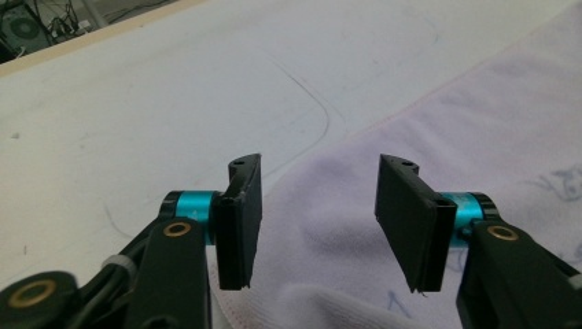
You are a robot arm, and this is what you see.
<question>distance camera pixel (180, 43)</question>
<answer>26.7 cm</answer>
<question>How far does pixel (525, 103) lie from the point of view of this shot?</question>
<answer>18.9 cm</answer>
<question>From the camera, how far is pixel (415, 181)?</question>
<answer>8.4 cm</answer>
<question>What's the additional depth of pixel (413, 128) compared with pixel (398, 298)?</question>
<answer>5.6 cm</answer>
<question>From pixel (180, 43), how far is pixel (266, 47)?</question>
<answer>8.1 cm</answer>
<question>Pixel (26, 209) is how far from the camera?</question>
<answer>17.2 cm</answer>
<question>depth from camera for pixel (266, 47)</question>
<answer>25.1 cm</answer>
